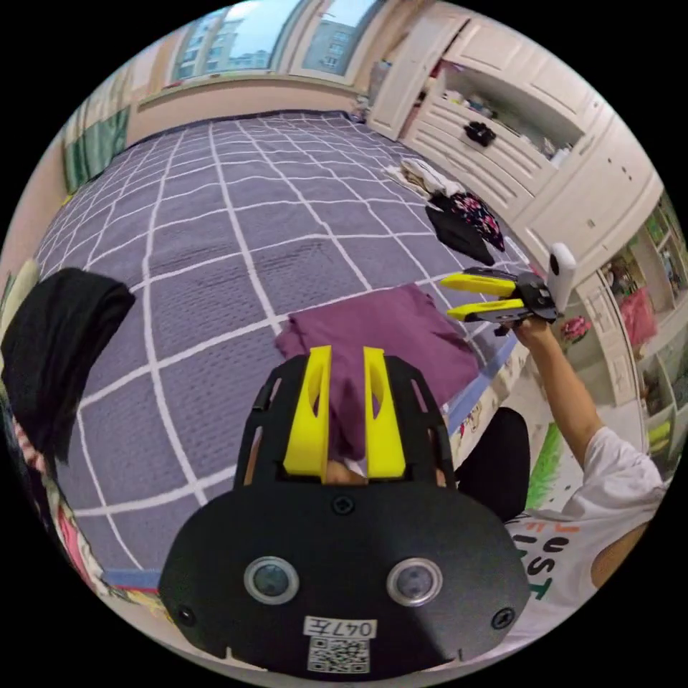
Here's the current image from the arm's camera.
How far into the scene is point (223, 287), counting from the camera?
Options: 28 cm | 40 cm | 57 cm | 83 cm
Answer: 28 cm
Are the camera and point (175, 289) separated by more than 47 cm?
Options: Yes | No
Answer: No
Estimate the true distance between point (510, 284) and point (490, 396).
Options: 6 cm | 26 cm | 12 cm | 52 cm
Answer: 26 cm
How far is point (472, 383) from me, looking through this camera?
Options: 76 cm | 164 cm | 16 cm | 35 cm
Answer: 35 cm
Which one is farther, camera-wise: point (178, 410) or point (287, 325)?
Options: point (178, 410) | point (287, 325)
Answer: point (287, 325)
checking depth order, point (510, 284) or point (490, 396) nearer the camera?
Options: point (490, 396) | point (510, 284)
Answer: point (510, 284)
